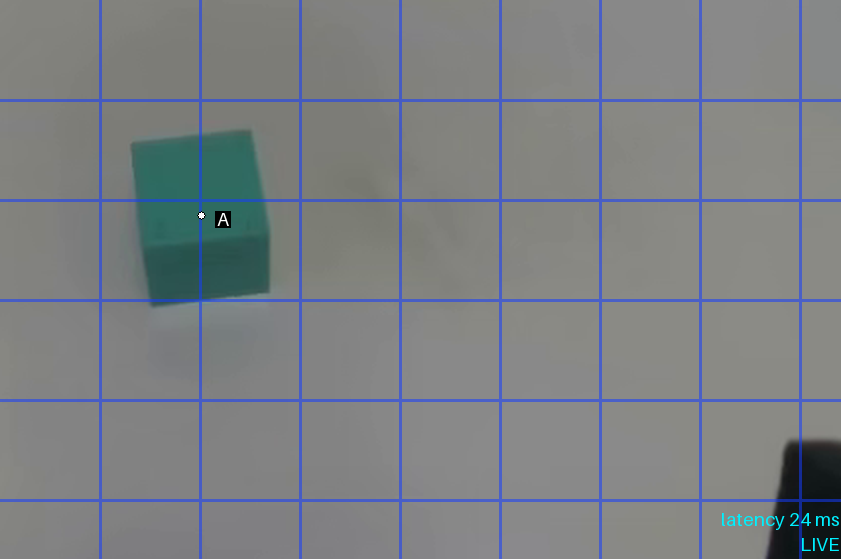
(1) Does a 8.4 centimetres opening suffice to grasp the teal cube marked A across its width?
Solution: Yes
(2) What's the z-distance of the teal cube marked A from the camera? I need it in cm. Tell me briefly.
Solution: It's 33.1 centimetres away.
